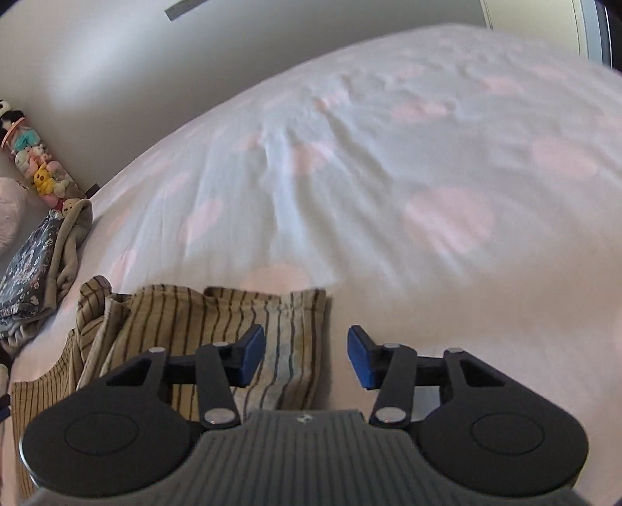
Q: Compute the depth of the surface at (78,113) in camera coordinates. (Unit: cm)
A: approximately 119.1 centimeters
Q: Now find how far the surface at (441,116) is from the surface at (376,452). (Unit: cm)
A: approximately 31.9 centimeters
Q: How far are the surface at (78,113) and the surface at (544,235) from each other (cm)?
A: approximately 206.2 centimeters
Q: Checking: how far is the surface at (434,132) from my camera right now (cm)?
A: approximately 25.0 centimeters
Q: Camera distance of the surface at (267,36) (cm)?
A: approximately 116.1 centimeters
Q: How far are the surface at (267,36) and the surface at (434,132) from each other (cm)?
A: approximately 141.1 centimeters
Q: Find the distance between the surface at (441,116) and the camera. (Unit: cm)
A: approximately 26.3 centimeters
